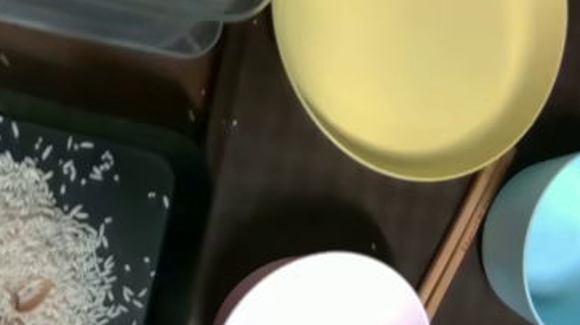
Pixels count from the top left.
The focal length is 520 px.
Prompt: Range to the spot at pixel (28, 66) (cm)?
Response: around 23.7 cm

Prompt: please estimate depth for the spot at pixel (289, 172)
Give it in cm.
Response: around 28.7 cm

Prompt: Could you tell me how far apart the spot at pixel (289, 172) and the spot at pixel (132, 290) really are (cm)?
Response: around 10.5 cm

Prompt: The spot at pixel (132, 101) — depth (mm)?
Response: around 256 mm

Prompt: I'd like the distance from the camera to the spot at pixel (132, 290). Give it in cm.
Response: around 25.4 cm

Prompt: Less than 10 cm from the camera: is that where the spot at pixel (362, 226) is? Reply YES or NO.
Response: NO

